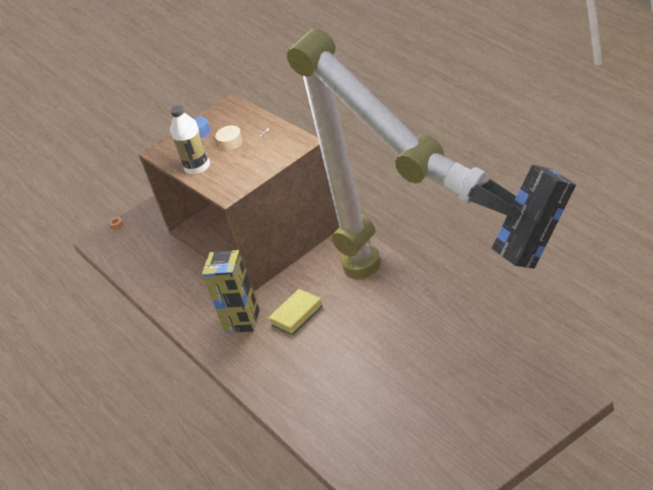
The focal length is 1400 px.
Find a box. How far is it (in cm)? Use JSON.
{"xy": [535, 217], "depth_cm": 278.7}
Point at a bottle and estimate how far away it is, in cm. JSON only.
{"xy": [188, 141], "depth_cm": 326.0}
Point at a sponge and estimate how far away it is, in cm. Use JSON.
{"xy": [295, 312], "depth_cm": 321.2}
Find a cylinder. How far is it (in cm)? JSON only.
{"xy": [228, 138], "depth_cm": 334.4}
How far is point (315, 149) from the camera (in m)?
3.293
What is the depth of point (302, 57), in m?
2.891
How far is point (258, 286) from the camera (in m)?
3.346
